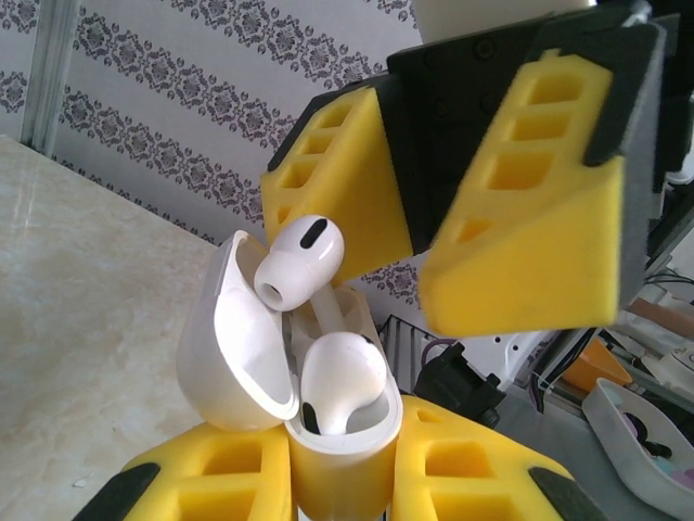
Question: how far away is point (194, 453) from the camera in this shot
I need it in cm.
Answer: That's 6.6 centimeters.

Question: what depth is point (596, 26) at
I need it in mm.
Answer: Its depth is about 95 millimeters.

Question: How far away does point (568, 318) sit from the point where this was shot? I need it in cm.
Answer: The depth is 8.1 centimeters.

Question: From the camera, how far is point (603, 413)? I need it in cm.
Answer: Somewhere near 75.4 centimeters.

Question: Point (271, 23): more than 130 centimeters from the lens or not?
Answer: no

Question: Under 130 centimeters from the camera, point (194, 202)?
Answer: yes

